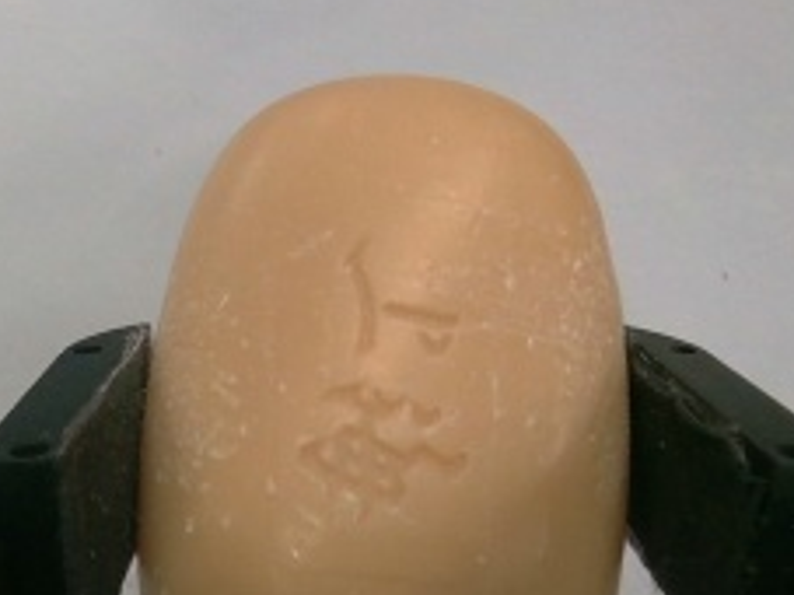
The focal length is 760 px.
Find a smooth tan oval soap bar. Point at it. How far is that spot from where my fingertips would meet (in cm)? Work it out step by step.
Where the fingertips would meet: at (362, 366), depth ≈ 10.8 cm
Smooth tan oval soap bar: at (386, 428), depth ≈ 7.9 cm
Forward = object depth - fingertip depth = 7.9 - 10.8 = -2.9 cm
Right of the fingertips ≈ 0.1 cm
Down from the fingertips ≈ 0.8 cm
Distance = √(forward² + right² + down²) = √((-2.9)² + 0.1² + 0.8²) = 3.0 cm
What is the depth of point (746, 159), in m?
0.202
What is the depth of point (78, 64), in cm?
19.8
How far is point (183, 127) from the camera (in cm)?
19.4
